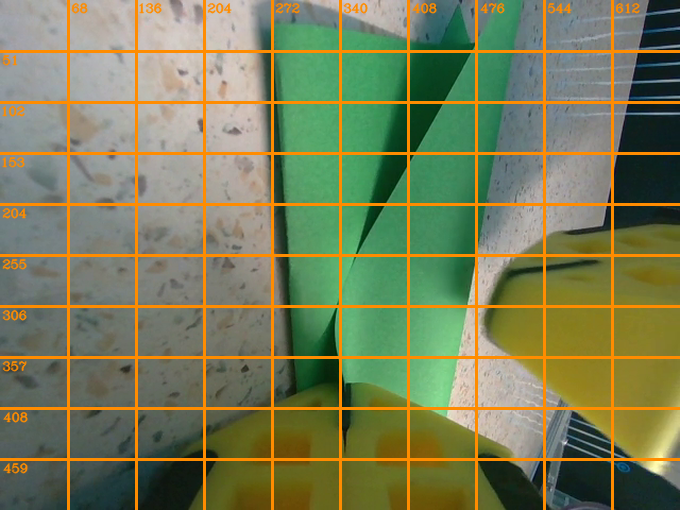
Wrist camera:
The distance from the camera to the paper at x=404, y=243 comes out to 9.7 centimeters.
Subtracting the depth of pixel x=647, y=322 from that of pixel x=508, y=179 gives 9.9 centimeters.
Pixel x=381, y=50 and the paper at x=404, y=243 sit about 4.1 centimeters from each other.
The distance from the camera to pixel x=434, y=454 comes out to 6.8 centimeters.
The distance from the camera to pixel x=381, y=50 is 8.1 centimeters.
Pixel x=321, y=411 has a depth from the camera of 7.6 centimeters.
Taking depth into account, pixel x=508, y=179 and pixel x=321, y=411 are 13.6 centimeters apart.
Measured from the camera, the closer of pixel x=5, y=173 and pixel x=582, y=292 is pixel x=5, y=173.
